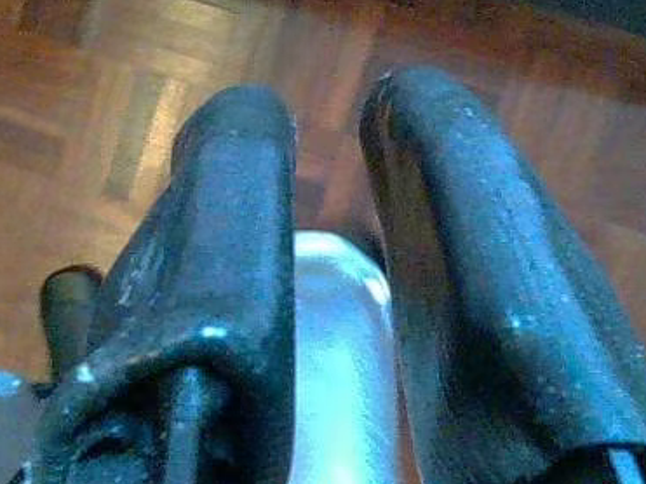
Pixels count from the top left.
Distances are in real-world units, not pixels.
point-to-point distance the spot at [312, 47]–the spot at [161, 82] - 15 cm
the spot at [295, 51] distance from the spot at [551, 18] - 24 cm
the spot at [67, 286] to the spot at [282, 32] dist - 31 cm
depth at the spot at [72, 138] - 66 cm
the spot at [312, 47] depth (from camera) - 64 cm
